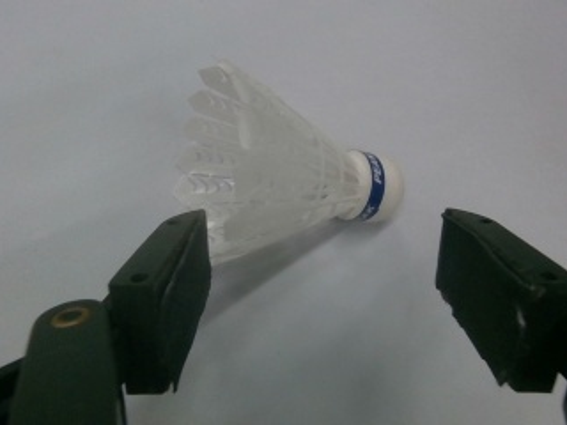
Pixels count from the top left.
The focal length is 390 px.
Looking from the camera, how much further away is the point at (x=62, y=193) than the point at (x=43, y=347)? No need to be exact.
8 cm.

The point at (x=167, y=94) or the white shuttlecock at pixel (x=284, y=177): which one is nearer the camera?
The white shuttlecock at pixel (x=284, y=177).

Could you estimate how far the point at (x=183, y=236) is from the camera? No need to be exact.
8 cm.

